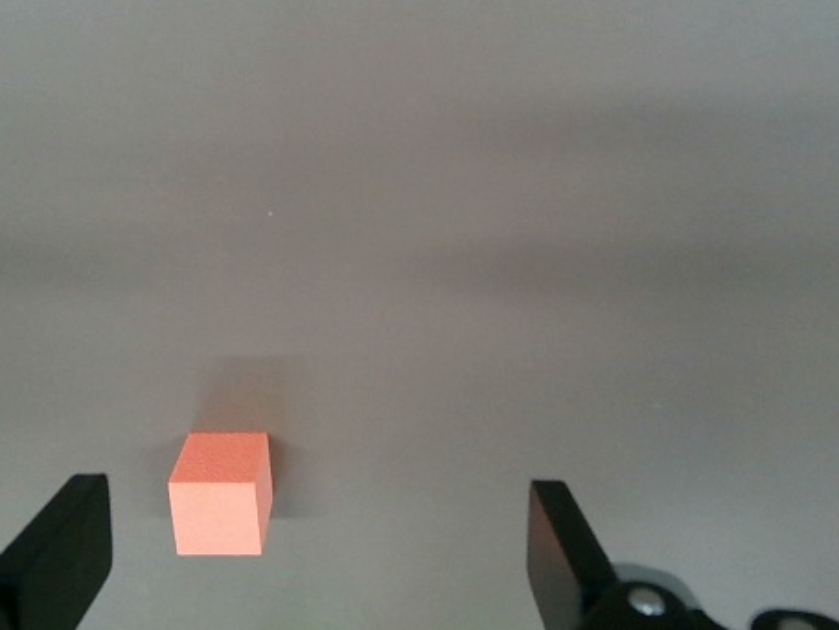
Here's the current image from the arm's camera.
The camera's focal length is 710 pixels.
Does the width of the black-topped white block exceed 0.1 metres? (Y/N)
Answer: I can't see the black-topped white block here.
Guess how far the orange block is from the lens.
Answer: 0.485 metres
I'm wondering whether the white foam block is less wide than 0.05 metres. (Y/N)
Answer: I can't answer that: there isn't a white foam block in the photo.
